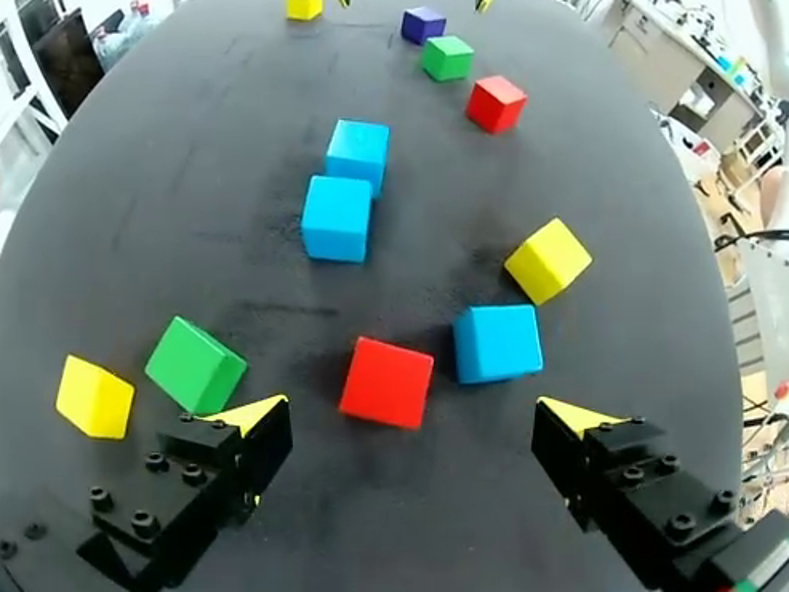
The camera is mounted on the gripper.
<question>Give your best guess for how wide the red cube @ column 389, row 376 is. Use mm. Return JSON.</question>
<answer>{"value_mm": 31}</answer>
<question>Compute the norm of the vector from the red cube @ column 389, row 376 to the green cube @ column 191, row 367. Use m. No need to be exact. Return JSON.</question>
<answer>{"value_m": 0.08}</answer>
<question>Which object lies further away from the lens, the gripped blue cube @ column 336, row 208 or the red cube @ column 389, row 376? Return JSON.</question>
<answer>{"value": "gripped blue cube"}</answer>
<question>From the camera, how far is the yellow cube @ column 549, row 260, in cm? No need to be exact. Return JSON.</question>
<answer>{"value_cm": 16}</answer>
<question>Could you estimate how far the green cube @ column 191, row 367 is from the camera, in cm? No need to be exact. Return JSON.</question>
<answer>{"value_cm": 11}</answer>
